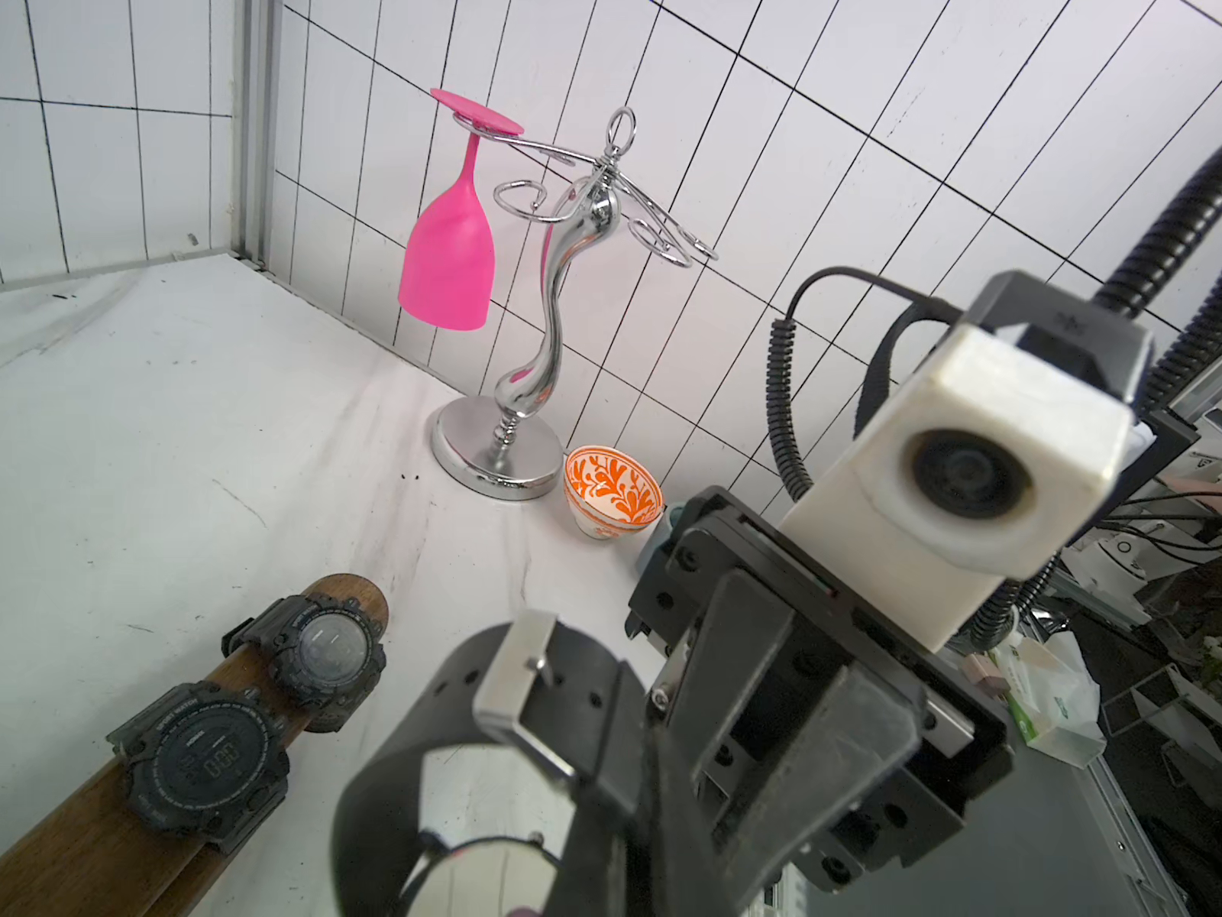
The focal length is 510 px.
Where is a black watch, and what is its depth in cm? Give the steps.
Pixel: (315, 635)
Opposite edges: (269, 607), (366, 696)
Span in the image = √((366 - 269)² + (696 - 607)²) = 132 px
Physical span ≈ 7.4 cm
Distance = focal length × physical span / span in the image = 510 × 7.4 / 132 = 28.6 cm
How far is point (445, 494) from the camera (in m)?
0.487
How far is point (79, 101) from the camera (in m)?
0.457
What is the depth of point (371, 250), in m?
0.622
